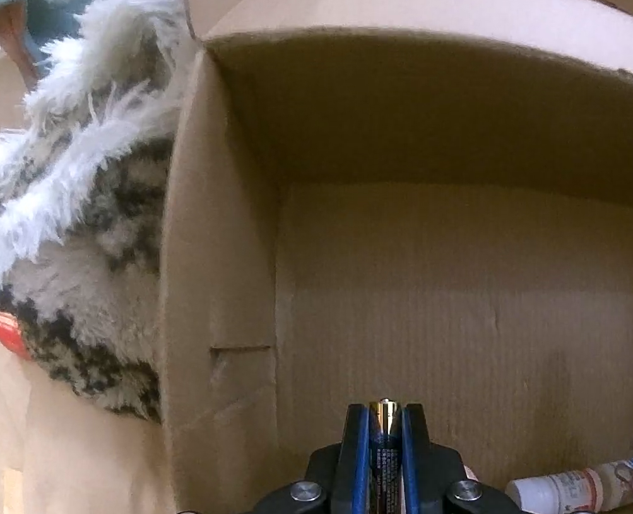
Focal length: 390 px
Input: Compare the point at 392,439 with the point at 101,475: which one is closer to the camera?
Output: point at 392,439
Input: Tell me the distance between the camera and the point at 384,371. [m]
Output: 0.169
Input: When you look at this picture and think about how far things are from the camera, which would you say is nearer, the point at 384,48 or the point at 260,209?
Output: point at 384,48
